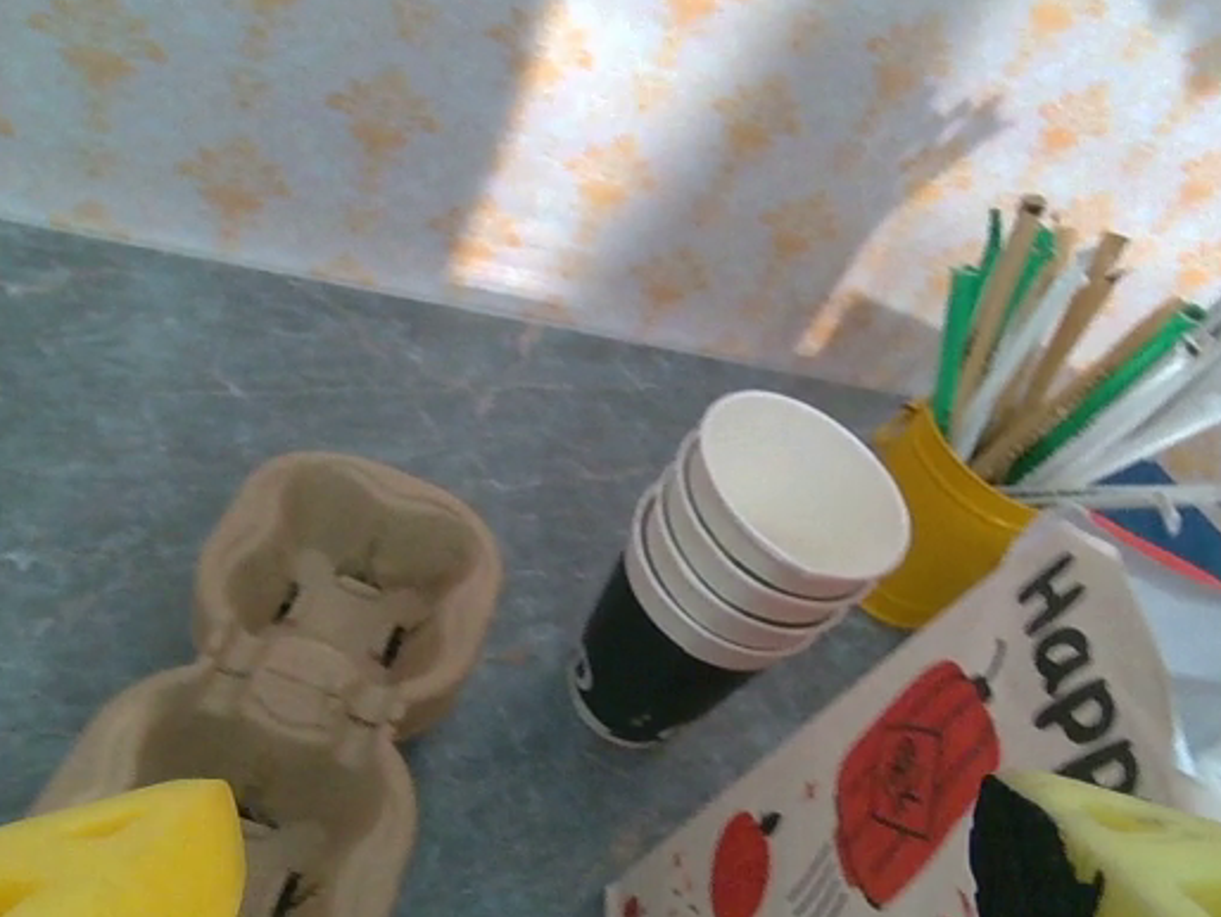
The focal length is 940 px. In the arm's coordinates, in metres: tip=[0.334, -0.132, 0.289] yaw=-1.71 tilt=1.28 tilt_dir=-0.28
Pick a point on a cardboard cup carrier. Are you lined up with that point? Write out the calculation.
Cardboard cup carrier: at (305, 678)
Where the gripper would land if it went straight down: below the picture
Offset right in the picture: about -0.019 m
Offset up in the picture: about 0.134 m
Picture right, in the arm's axes = (cos(yaw), sin(yaw)) = (cos(-1.71), sin(-1.71)) = (-0.139, -0.990)
Picture up, in the arm's axes = (-sin(yaw), cos(yaw)) = (0.990, -0.139)
Move = offset right * picture right + offset up * picture up = -0.019 * (-0.139, -0.990) + 0.134 * (0.990, -0.139) = (0.135, 0.000) m
Goal = tip + move = (0.334, -0.132) + (0.135, 0.000) = (0.469, -0.132) m
Distance to move = sqrt(0.135^2 + 0.000^2) = 0.135 m
Lined up (within 0.02 m)? 0.135 >= 0.02, so no
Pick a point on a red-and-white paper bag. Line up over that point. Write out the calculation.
Red-and-white paper bag: at (922, 820)
Where the gripper would land if it went straight down: below the picture
Offset right in the picture: about 0.115 m
Offset up in the picture: about 0.056 m
Picture right, in the arm's axes = (cos(yaw), sin(yaw)) = (cos(-1.71), sin(-1.71)) = (-0.139, -0.990)
Picture up, in the arm's axes = (-sin(yaw), cos(yaw)) = (0.990, -0.139)
Move = offset right * picture right + offset up * picture up = 0.115 * (-0.139, -0.990) + 0.056 * (0.990, -0.139) = (0.039, -0.122) m
Goal = tip + move = (0.334, -0.132) + (0.039, -0.122) = (0.373, -0.254) m
Distance to move = sqrt(0.039^2 + (-0.122)^2) = 0.128 m
Lined up already (within 0.02 m)? 0.128 >= 0.02, so no
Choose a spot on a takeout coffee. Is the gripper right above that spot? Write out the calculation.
Takeout coffee: at (756, 542)
Where the gripper would land if it went straight down: below the picture
Offset right in the picture: about 0.106 m
Offset up in the picture: about 0.164 m
Picture right, in the arm's axes = (cos(yaw), sin(yaw)) = (cos(-1.71), sin(-1.71)) = (-0.139, -0.990)
Picture up, in the arm's axes = (-sin(yaw), cos(yaw)) = (0.990, -0.139)
Move = offset right * picture right + offset up * picture up = 0.106 * (-0.139, -0.990) + 0.164 * (0.990, -0.139) = (0.148, -0.128) m
Goal = tip + move = (0.334, -0.132) + (0.148, -0.128) = (0.482, -0.260) m
Distance to move = sqrt(0.148^2 + (-0.128)^2) = 0.196 m
Lined up (within 0.02 m)? 0.196 >= 0.02, so no
